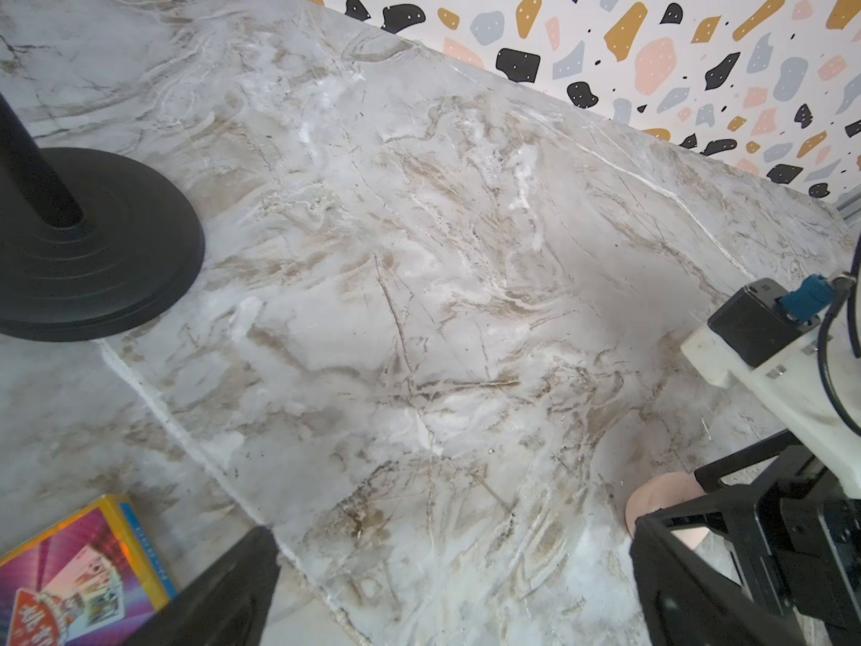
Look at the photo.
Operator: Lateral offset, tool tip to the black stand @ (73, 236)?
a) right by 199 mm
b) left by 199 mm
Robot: b) left by 199 mm
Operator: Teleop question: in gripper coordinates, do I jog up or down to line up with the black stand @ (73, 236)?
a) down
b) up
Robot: b) up
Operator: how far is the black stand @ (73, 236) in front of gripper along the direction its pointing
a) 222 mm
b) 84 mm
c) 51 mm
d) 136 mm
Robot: d) 136 mm
